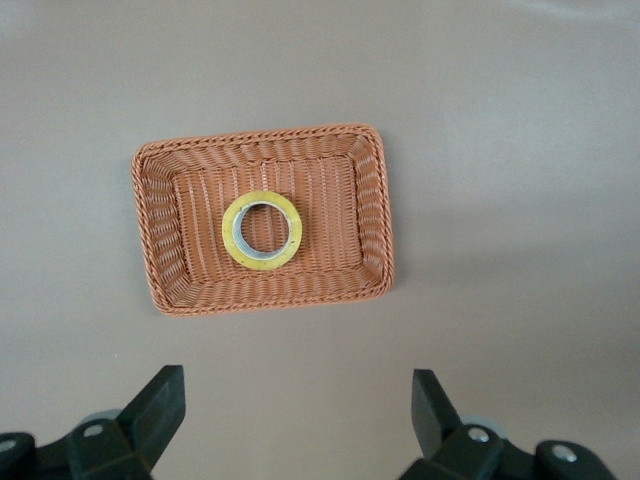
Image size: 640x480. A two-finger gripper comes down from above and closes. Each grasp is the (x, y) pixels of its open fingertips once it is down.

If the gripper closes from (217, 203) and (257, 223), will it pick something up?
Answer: Yes

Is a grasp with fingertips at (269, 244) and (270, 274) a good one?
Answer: Yes

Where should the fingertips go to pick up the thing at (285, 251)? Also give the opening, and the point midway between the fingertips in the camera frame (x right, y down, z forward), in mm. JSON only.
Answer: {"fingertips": [[240, 190], [255, 215]], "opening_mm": 42, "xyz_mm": [-109, -60, 563]}

